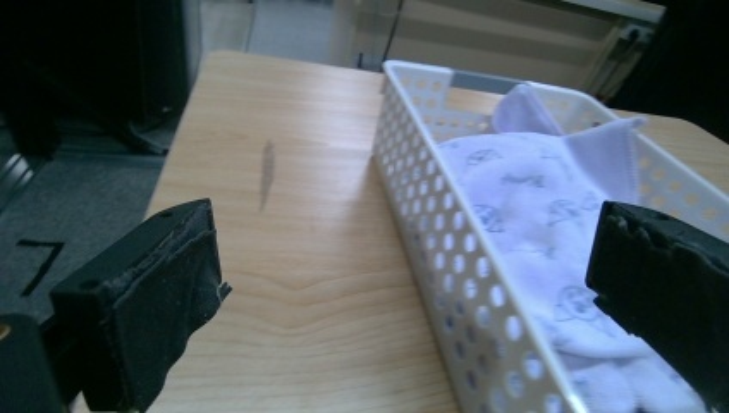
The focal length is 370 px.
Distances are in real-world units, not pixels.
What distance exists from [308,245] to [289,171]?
80 millimetres

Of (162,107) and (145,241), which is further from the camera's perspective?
(162,107)

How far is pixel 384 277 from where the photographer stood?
23.5cm

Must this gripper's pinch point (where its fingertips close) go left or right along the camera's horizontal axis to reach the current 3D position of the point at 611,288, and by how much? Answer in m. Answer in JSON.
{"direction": "right", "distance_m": 0.044}

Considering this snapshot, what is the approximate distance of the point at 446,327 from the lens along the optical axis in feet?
0.644

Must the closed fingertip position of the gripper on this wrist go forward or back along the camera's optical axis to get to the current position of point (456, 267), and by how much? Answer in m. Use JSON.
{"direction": "forward", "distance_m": 0.073}

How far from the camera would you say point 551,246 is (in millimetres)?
206

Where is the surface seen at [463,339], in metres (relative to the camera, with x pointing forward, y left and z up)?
(0.179, -0.049, -0.065)

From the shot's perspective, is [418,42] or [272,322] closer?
[272,322]

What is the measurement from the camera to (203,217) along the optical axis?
0.264 ft

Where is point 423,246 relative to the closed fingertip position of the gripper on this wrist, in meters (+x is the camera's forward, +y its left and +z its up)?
(0.111, -0.026, -0.018)

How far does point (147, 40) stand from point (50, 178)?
492 millimetres

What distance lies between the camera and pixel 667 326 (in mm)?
69

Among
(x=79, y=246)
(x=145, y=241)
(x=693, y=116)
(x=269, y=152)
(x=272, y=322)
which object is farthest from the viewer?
(x=693, y=116)

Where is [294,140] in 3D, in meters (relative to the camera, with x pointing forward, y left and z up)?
(0.332, 0.060, 0.058)

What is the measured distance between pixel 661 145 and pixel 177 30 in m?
1.316

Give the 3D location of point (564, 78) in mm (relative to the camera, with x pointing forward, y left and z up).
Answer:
(1797, -982, 619)

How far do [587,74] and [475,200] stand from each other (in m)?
1.966

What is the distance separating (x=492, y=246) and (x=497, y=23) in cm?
169.4

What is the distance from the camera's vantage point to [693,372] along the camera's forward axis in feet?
0.214

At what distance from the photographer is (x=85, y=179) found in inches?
42.66

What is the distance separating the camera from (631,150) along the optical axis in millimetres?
294

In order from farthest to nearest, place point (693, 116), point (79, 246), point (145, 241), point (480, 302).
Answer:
point (693, 116) > point (79, 246) > point (480, 302) > point (145, 241)

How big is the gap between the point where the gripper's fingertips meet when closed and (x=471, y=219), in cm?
7.1

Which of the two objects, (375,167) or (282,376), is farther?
(375,167)

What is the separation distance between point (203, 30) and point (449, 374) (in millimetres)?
2515

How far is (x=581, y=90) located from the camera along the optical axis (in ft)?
6.054
